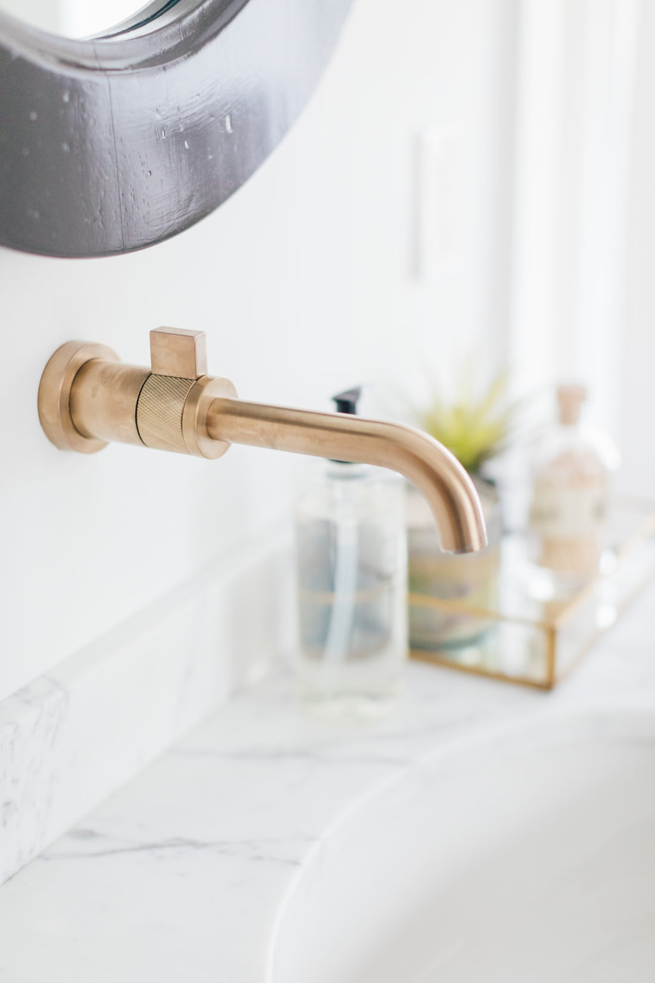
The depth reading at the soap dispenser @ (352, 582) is 90 centimeters.
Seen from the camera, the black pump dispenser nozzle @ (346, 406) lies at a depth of 84 centimeters.
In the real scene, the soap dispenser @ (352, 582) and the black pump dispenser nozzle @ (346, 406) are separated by 11 centimeters, point to point.
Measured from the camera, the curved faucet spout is 69 centimeters away.
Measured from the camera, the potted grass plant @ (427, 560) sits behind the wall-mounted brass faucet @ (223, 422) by 26 centimeters.
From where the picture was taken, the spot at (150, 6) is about 77 centimeters away.
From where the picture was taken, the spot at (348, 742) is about 90 centimeters away.
